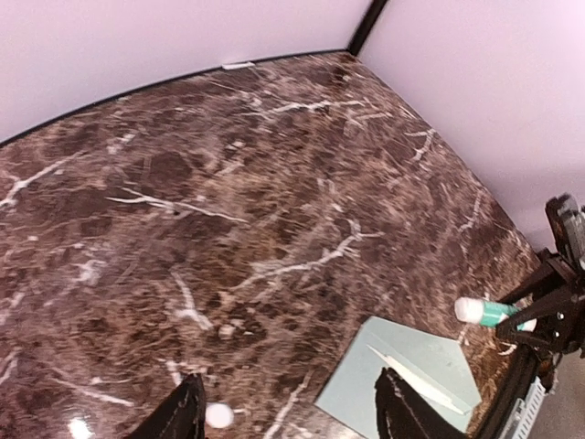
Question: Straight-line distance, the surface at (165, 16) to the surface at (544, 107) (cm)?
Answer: about 73.5 cm

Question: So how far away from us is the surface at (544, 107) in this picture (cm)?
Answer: about 47.4 cm

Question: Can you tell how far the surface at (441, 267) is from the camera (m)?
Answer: about 0.435 m

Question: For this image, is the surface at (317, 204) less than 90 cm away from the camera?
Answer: yes

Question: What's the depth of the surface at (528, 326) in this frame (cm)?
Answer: about 22.5 cm

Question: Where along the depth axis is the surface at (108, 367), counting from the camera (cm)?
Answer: about 24.6 cm

